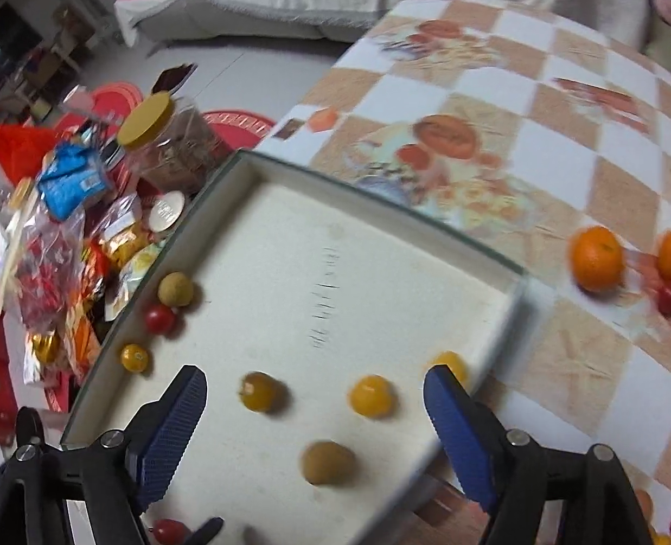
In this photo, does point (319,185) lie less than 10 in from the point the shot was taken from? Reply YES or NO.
YES
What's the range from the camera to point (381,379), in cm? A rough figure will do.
Close to 16 cm.
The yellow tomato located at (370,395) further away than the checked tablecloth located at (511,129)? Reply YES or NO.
NO
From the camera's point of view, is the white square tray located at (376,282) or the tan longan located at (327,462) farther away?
Farther: the white square tray
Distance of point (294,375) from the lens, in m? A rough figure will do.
0.19 m or so.
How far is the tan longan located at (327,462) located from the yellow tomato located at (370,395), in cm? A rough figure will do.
Best guess: 4 cm.
